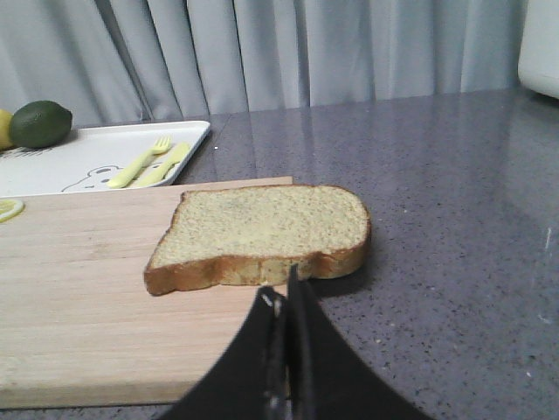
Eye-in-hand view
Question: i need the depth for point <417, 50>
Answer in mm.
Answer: 707 millimetres.

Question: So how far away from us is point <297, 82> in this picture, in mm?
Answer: 746 millimetres.

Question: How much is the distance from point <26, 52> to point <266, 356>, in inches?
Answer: 32.6 inches.

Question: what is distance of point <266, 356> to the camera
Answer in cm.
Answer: 7.9 centimetres.

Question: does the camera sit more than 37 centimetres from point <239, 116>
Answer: Yes.

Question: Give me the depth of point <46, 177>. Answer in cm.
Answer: 52.6 centimetres.

